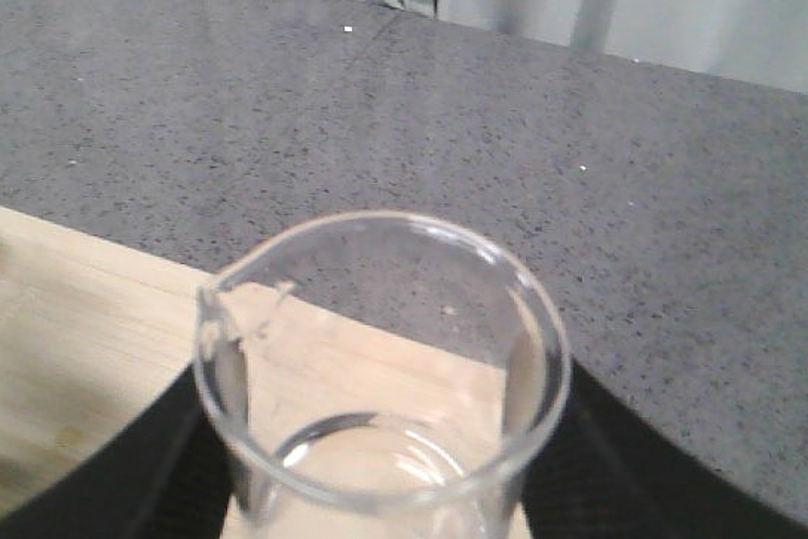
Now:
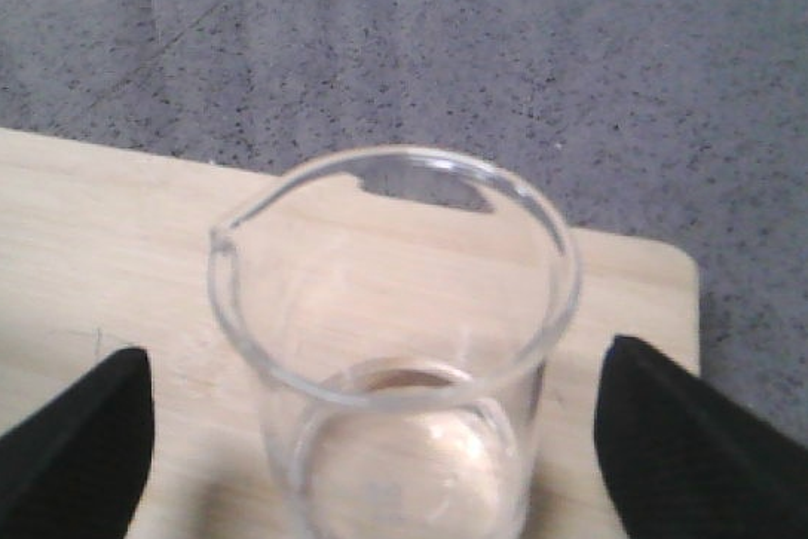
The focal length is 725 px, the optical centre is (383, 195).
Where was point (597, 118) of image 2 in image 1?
[567, 269]
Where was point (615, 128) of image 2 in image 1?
[578, 280]
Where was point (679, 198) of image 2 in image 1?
[613, 347]
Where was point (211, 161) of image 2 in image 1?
[286, 280]
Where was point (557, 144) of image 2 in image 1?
hidden
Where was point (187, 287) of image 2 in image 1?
hidden
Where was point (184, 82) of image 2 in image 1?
[265, 204]
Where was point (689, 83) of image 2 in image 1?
[641, 243]
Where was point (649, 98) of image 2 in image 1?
[608, 254]
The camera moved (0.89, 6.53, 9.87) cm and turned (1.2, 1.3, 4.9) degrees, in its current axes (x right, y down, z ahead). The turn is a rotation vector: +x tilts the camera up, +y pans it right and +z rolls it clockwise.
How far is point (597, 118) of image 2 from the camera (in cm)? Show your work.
Match in image 1: (567, 269)
Lens distortion: small
Without the rotation = (567, 269) rotated by (-1.2, -1.3, -4.9) degrees = (556, 269)
Shift in y = 269 − 118 = 151 px
Pixels from centre = 269 − 195 = 74 px
Depth = (focal length × move down − pixels from centre × move ahead) / shift = (725 × 6.53 − 74 × 9.87) / 151 = (4734.25 − 730.38) / 151 = 4003.87 / 151 = 26.5 cm
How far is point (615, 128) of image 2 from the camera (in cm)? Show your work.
Match in image 1: (578, 280)
Lens distortion: small
Without the rotation = (578, 280) rotated by (-1.2, -1.3, -4.9) degrees = (568, 279)
Shift in y = 279 − 128 = 151 px
Pixels from centre = 279 − 195 = 84 px
Depth = (focal length × move down − pixels from centre × move ahead) / shift = (725 × 6.53 − 84 × 9.87) / 151 = (4734.25 − 829.08) / 151 = 3905.17 / 151 = 25.9 cm
